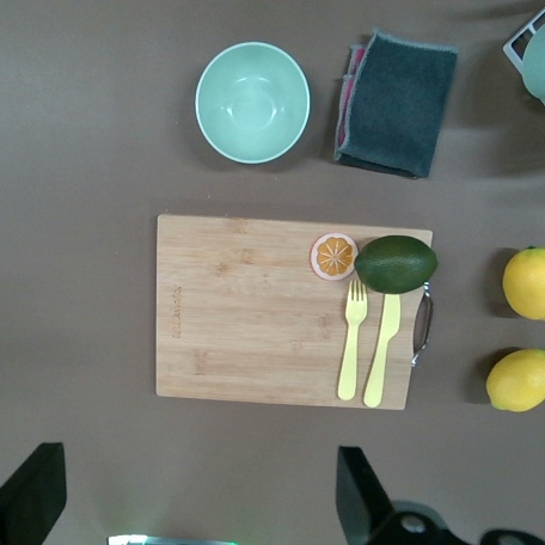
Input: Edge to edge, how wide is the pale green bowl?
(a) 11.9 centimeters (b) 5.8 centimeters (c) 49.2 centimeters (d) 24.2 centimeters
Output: (a)
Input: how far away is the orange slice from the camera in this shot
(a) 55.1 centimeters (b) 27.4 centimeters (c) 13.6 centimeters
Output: (a)
